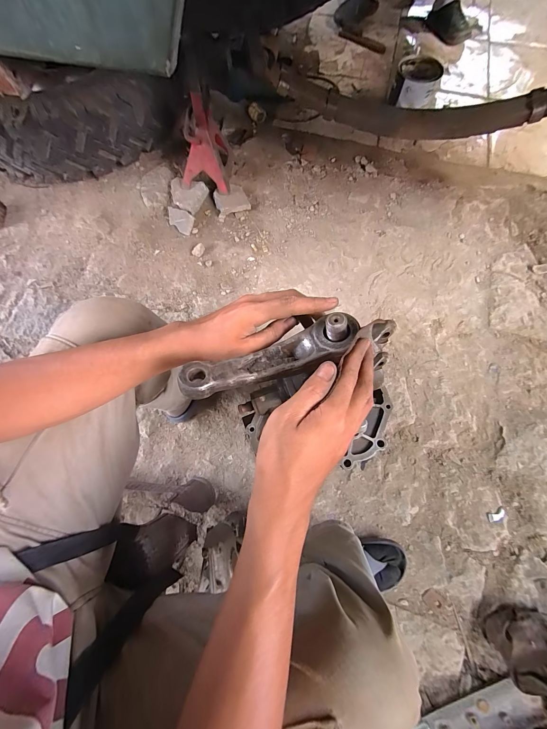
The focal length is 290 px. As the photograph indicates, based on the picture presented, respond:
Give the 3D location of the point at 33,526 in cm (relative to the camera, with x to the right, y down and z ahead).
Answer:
(-26.9, 18.2, 32.5)

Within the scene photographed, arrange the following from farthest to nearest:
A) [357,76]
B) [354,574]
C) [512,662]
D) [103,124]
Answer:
[357,76], [103,124], [512,662], [354,574]

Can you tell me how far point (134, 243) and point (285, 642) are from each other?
108.6 centimetres

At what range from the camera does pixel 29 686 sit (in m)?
0.22

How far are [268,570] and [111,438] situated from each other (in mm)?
269

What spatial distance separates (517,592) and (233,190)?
1.35 m

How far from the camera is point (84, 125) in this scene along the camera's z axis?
33.39 inches

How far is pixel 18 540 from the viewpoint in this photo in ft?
1.04

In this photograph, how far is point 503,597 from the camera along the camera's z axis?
63.7 cm

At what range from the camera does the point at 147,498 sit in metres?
0.73

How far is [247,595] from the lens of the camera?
209 mm

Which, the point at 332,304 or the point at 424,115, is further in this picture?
the point at 424,115

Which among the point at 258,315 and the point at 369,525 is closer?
the point at 258,315

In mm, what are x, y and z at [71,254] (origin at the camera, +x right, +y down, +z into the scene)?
(-674, -367, 966)

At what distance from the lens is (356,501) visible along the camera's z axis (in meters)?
0.71

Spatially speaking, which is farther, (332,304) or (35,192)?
(35,192)

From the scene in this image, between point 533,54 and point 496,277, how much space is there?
1130mm

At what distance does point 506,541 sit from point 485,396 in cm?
34.6

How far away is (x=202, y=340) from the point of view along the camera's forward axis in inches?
11.63

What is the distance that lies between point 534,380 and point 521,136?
91.8 cm

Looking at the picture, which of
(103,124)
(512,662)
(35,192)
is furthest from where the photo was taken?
(35,192)

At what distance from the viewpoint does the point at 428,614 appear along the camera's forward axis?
0.64m

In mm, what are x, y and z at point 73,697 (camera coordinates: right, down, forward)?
(-185, 308, 268)
